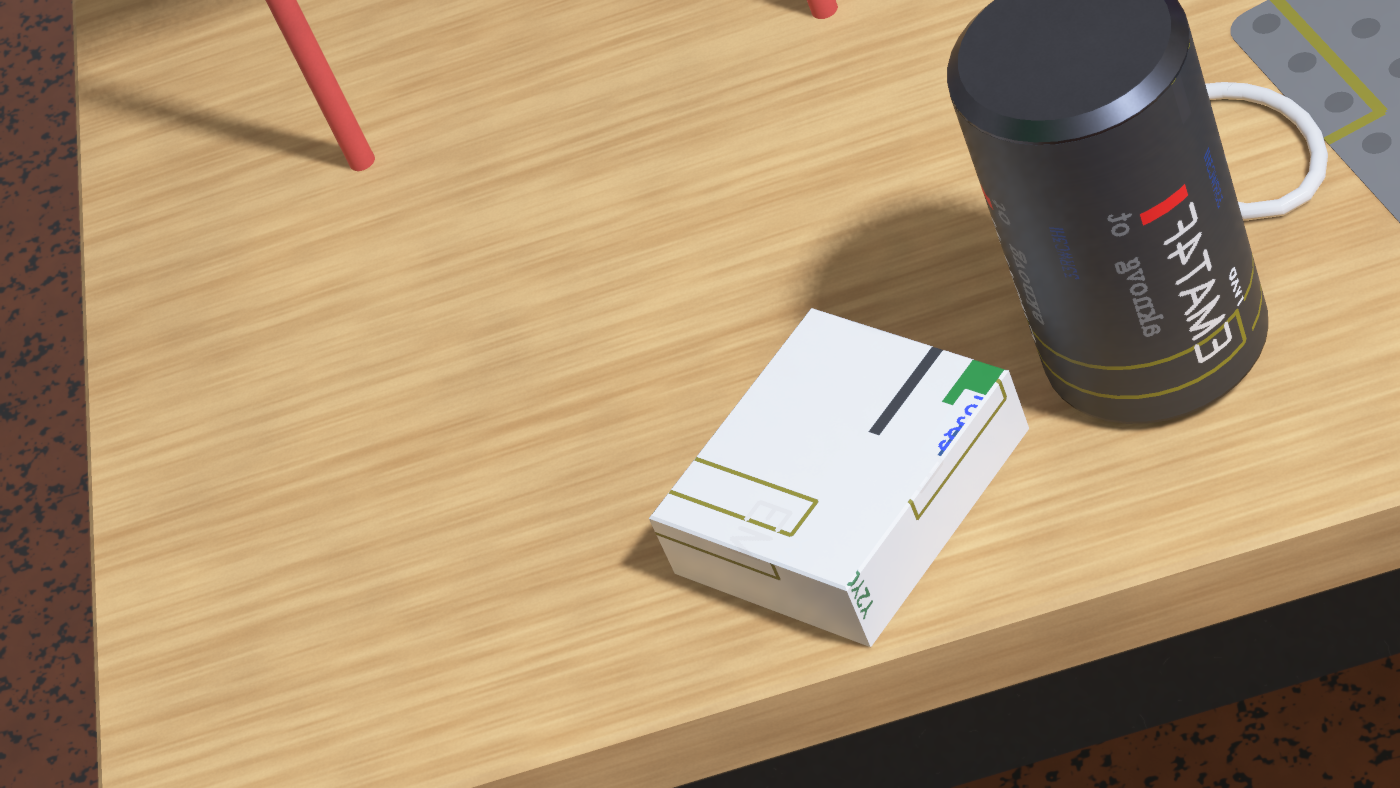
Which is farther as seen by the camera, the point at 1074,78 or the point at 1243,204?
the point at 1243,204

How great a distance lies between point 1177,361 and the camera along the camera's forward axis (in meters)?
1.064

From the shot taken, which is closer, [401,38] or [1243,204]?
[1243,204]

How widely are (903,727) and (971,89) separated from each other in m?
1.175

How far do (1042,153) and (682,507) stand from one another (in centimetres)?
15.4

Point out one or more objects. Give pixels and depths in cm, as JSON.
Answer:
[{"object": "can", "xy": [1111, 201], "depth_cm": 101.8}]

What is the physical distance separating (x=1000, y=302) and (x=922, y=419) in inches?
2.88

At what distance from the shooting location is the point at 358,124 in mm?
1252

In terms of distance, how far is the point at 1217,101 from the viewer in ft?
3.821

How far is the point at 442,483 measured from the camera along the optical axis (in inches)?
45.42

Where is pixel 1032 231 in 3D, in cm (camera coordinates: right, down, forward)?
(9.0, -4.4, 103.4)

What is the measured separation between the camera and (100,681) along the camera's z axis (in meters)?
1.141

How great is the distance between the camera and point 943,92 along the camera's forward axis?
120.3cm

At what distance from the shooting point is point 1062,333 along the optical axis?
106.5 centimetres

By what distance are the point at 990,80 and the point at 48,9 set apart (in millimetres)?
2031

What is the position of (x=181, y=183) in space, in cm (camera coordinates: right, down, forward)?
(-17.3, -7.0, 128.3)

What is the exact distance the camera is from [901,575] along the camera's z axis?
1.064m

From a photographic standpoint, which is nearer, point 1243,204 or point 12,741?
point 1243,204
